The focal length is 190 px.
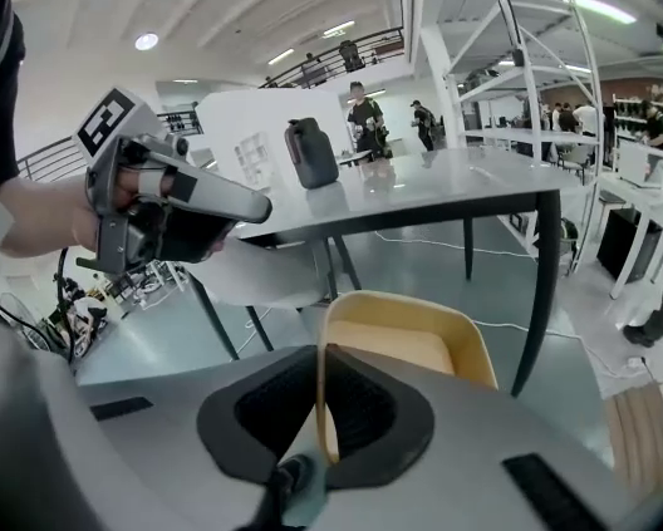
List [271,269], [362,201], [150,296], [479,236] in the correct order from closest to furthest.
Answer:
[362,201] → [271,269] → [479,236] → [150,296]

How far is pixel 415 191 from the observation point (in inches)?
11.13

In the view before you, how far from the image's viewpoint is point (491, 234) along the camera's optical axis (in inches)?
47.95

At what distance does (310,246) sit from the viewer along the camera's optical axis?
0.471 m

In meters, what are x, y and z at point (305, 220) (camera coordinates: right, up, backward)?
(-0.044, 0.078, -0.320)

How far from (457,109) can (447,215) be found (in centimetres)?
305.7

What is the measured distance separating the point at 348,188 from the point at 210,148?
6115mm

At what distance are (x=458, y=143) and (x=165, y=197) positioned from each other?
330.7cm

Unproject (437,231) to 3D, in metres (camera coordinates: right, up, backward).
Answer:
(0.912, 0.281, -1.499)

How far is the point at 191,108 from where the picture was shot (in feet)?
13.145

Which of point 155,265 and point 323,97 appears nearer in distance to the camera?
point 155,265

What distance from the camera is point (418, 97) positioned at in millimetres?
4004

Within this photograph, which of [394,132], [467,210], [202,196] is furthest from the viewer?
[394,132]

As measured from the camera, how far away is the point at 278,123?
3523 mm

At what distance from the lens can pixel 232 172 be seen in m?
4.517

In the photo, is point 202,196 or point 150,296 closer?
point 202,196

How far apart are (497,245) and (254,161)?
5.043 metres

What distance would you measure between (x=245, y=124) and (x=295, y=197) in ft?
15.977

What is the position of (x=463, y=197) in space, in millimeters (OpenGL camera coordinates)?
(182, 90, -222)

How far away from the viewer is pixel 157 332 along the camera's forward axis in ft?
4.577

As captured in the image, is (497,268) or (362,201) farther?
(497,268)

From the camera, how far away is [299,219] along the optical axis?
33.6 cm

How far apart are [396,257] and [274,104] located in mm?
4349
